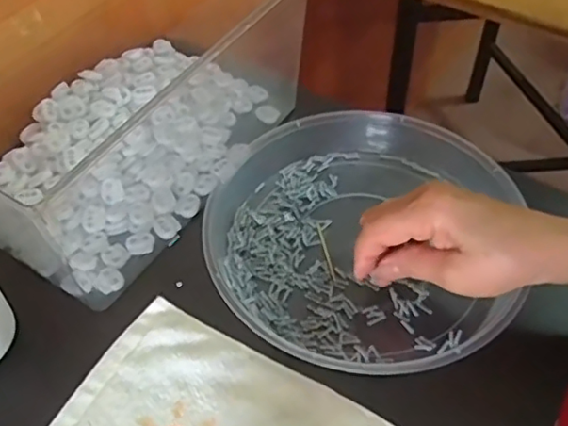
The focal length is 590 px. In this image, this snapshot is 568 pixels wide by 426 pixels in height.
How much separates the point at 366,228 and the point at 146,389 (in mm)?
181

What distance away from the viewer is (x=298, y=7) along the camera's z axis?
1.593ft

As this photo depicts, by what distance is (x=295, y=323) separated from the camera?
419 mm

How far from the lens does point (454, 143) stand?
1.601 feet

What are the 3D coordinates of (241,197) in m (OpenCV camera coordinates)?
(-0.035, -0.013, 0.490)

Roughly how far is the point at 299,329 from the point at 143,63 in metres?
0.315

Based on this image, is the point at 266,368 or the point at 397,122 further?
the point at 397,122

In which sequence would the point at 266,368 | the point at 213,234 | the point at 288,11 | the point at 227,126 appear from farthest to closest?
the point at 227,126 → the point at 288,11 → the point at 213,234 → the point at 266,368

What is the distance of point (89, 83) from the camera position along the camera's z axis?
0.542m

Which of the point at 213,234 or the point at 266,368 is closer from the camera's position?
the point at 266,368

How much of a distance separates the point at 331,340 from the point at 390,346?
0.041 metres

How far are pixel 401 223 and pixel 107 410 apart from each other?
224mm

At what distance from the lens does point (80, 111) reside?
0.520 meters

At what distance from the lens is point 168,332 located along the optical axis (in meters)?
0.417

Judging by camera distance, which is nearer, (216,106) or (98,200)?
(98,200)

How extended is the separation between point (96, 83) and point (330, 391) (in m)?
0.348

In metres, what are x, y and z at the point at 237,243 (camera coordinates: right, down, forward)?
(-0.036, 0.024, 0.460)

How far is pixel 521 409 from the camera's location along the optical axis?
404 mm

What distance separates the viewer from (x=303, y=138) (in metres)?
0.521

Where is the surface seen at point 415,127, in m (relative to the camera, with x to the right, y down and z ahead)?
(0.111, -0.072, 0.500)

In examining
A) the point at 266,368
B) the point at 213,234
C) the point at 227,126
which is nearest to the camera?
the point at 266,368

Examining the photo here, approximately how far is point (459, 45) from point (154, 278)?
1.370 metres

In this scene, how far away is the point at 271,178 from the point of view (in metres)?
0.508
